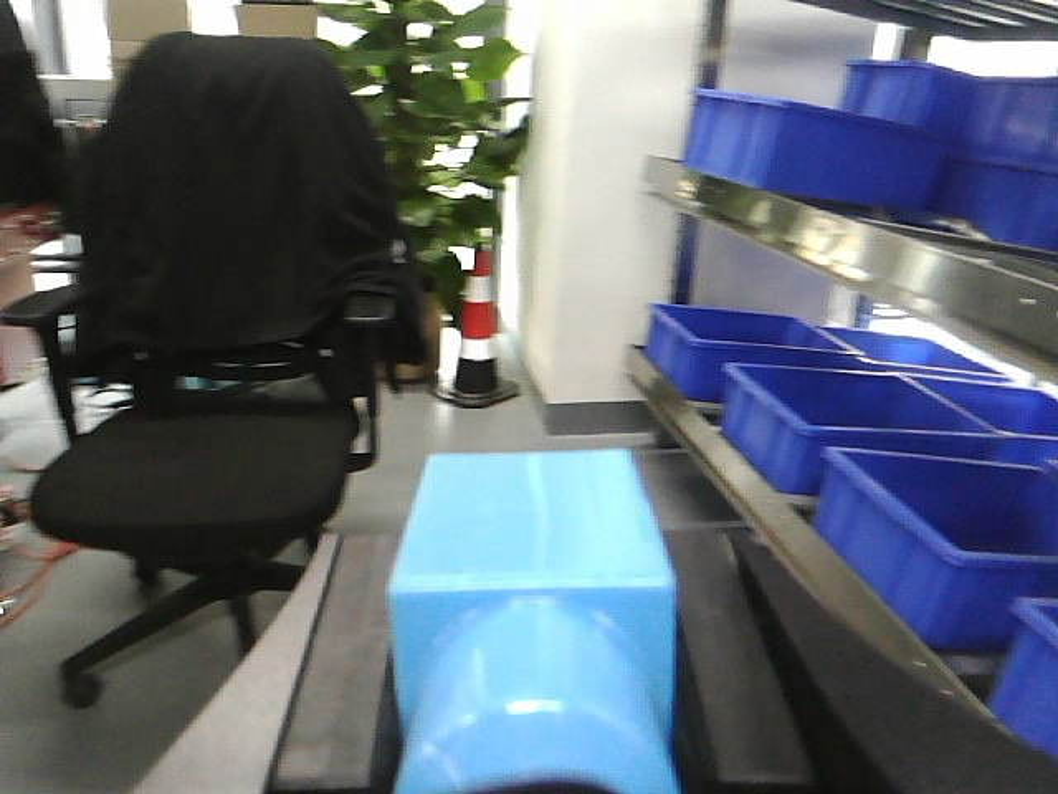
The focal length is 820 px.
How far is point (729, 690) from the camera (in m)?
0.084
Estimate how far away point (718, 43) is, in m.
2.067
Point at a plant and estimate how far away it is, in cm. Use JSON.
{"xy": [432, 100], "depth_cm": 241.4}
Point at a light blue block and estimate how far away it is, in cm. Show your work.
Position in the image: (533, 548)
Opposite edges: (391, 627), (677, 620)
Size in the image = √((677 - 391)² + (627 - 620)²) = 286 px
True size ≈ 3.0 cm
Distance = focal length × true size / size in the image = 820 × 3.0 / 286 = 8.6 cm
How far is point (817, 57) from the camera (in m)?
2.159
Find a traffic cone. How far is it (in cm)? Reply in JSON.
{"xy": [476, 323], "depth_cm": 267.4}
